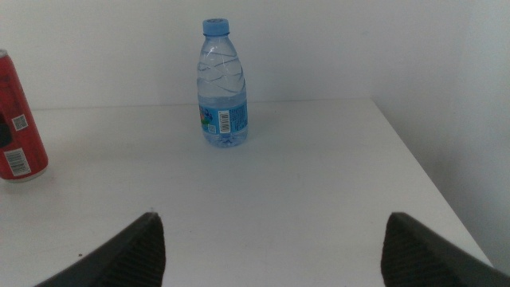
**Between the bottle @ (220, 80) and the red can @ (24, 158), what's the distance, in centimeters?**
25.4

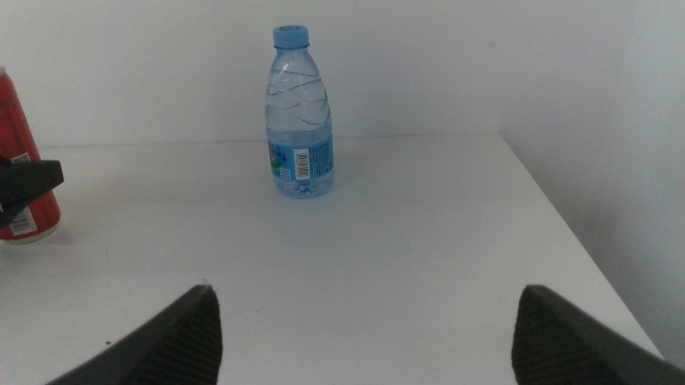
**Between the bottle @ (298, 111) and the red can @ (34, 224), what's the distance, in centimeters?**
26.1

